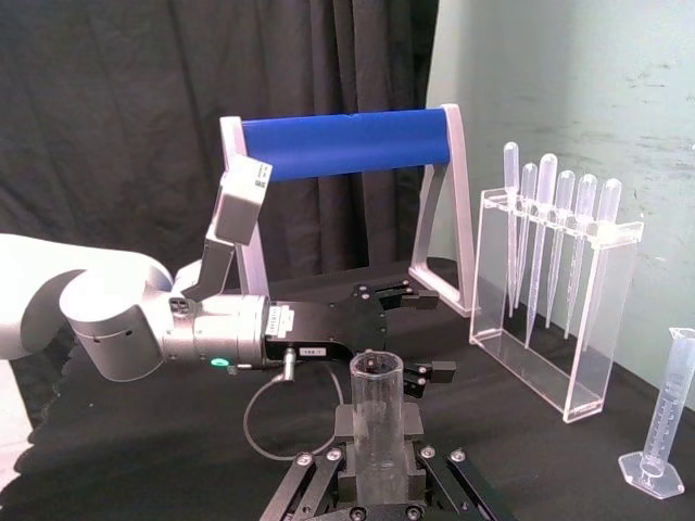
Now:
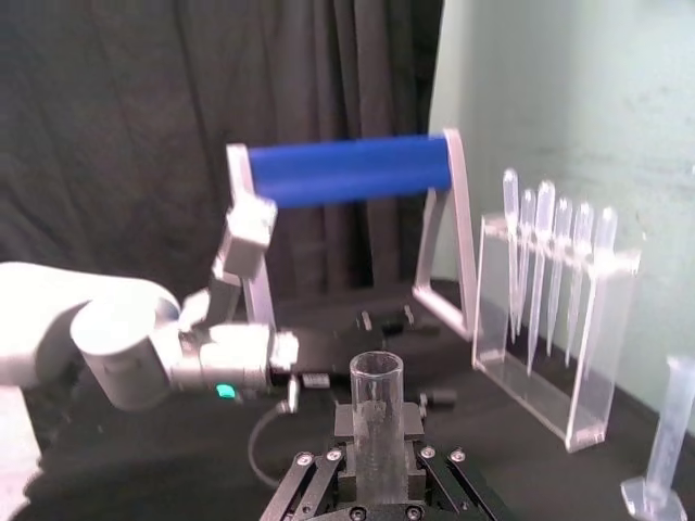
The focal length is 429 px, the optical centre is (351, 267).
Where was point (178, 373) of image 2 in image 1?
[170, 344]
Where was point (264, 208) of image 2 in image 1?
[258, 164]
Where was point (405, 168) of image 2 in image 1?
[403, 142]
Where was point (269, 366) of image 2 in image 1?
[264, 338]
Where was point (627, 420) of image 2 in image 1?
[624, 395]
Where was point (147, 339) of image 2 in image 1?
[136, 307]
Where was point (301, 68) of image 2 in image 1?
[295, 44]
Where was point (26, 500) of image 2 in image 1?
[17, 476]
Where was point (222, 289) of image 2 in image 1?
[214, 255]
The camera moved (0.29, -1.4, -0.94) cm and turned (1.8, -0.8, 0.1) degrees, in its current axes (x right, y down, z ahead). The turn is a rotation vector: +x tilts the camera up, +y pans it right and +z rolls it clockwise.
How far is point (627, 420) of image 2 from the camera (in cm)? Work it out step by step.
Same point in image 1: (624, 395)
Lens distortion: small
With the camera's turn undone = (624, 395) rotated by (-1.8, 0.8, -0.1) degrees = (636, 411)
Shift in x = 636 - 627 = 9 px, too small to triangulate
Depth by eye ≈ 43.1 cm
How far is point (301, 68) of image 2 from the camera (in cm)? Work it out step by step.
Same point in image 1: (295, 44)
Lens distortion: small
With the camera's turn undone = (295, 44) rotated by (-1.8, 0.8, -0.1) degrees = (302, 61)
Shift in y = 61 - 68 = -7 px, too small to triangulate
Depth by eye ≈ 98.4 cm
